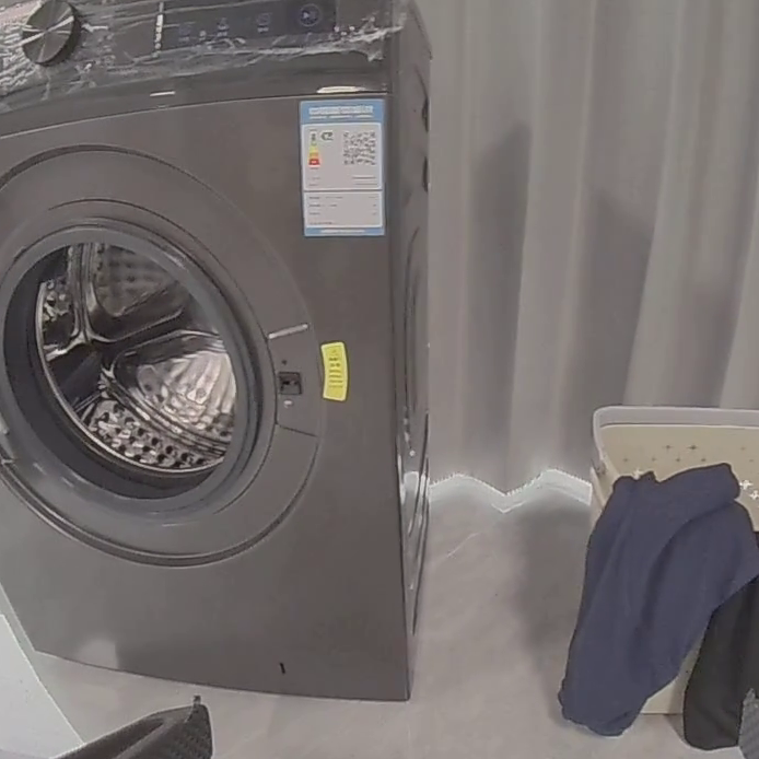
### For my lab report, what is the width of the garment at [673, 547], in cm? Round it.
15 centimeters

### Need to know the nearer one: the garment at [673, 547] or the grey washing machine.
The garment

